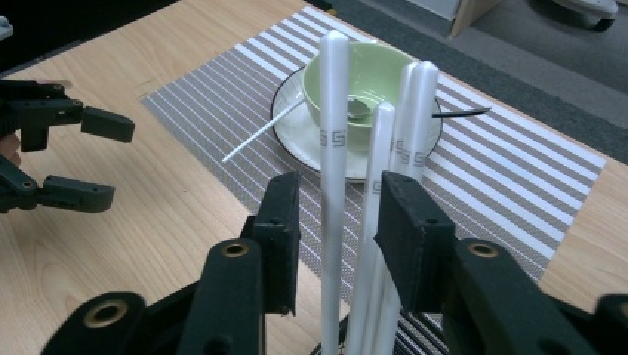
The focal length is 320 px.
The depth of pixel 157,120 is 38.3 centimetres.
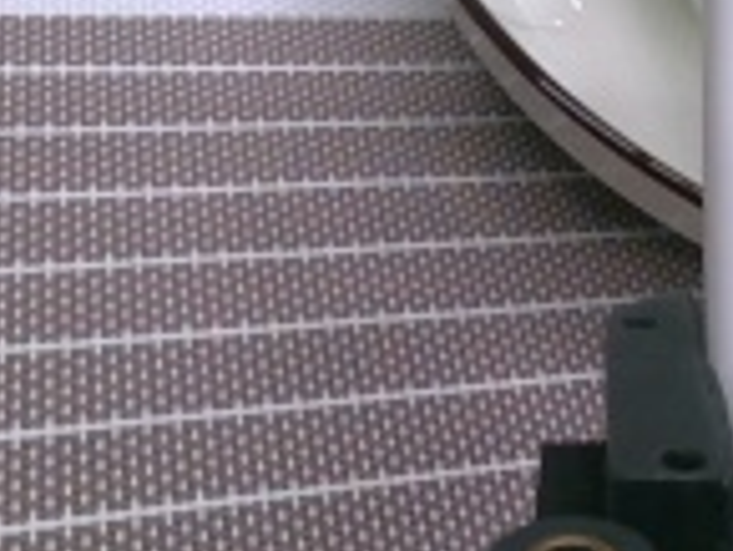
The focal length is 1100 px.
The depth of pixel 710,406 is 8.4 centimetres.
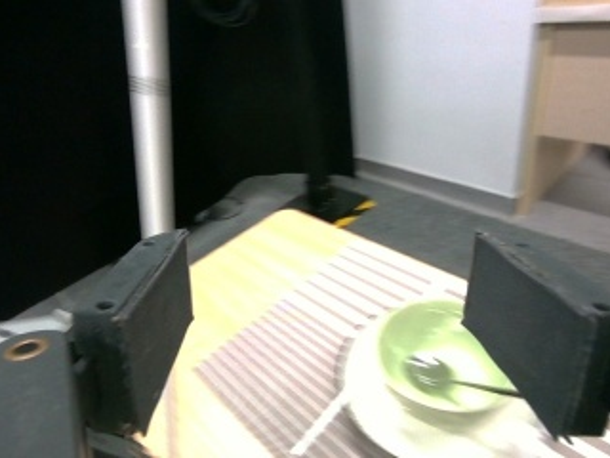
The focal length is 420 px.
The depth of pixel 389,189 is 183.8 centimetres.
